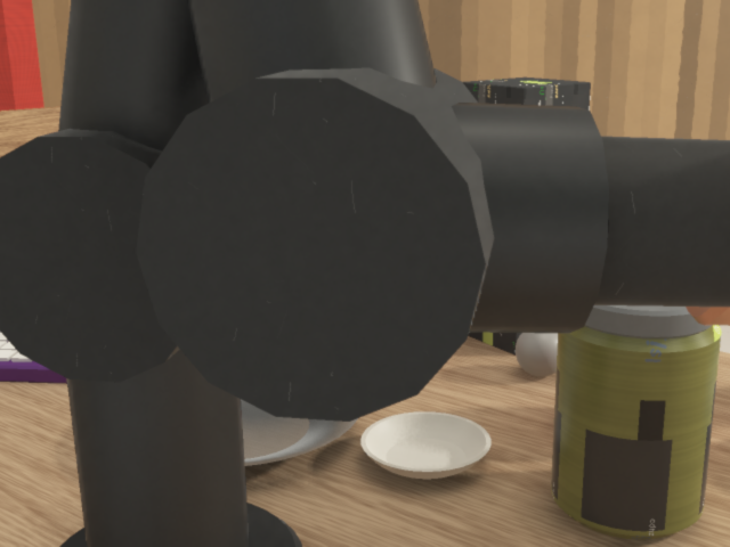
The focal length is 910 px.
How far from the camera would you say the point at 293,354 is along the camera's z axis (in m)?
0.242

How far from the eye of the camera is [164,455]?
36.6 centimetres

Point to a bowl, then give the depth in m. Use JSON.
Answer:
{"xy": [426, 443], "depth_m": 0.589}

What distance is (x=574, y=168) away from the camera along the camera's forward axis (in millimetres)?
251

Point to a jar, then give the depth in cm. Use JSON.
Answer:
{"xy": [634, 419], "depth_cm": 46.0}

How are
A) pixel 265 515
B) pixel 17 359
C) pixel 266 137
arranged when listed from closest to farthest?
pixel 266 137
pixel 265 515
pixel 17 359

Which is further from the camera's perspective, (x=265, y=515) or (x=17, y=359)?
(x=17, y=359)

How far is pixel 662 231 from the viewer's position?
0.259 meters

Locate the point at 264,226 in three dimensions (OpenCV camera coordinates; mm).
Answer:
(-26, -12, 233)

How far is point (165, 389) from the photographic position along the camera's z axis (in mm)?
358

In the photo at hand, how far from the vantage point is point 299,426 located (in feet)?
2.022

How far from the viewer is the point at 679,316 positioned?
17.62 inches

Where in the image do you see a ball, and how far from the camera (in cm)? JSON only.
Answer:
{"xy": [537, 353], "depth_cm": 67.9}

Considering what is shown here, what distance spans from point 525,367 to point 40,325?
0.430 meters

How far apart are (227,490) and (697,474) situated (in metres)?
0.252

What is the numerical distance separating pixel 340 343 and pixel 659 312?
0.259 m

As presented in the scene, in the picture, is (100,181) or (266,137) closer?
(266,137)

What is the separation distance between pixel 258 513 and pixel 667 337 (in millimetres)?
222

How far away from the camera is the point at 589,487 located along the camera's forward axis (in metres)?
0.483

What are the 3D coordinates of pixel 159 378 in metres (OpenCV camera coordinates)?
(-0.080, 0.041, 0.357)
